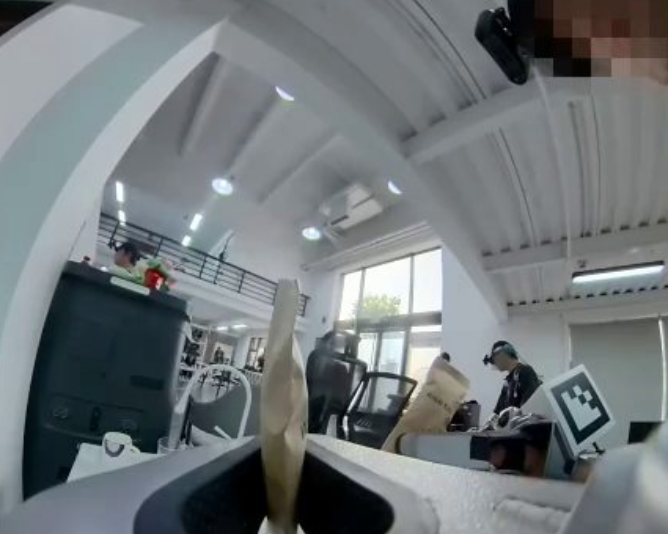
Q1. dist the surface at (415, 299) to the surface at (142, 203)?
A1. about 7.40 meters

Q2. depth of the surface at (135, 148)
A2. about 4.56 meters

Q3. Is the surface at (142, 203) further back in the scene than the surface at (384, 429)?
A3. yes

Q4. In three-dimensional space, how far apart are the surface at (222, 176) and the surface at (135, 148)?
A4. about 2.39 meters

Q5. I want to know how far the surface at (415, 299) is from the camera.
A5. about 5.86 meters

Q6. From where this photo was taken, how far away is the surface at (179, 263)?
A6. about 5.49 meters

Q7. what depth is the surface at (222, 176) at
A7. about 5.84 meters

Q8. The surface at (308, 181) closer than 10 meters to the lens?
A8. yes

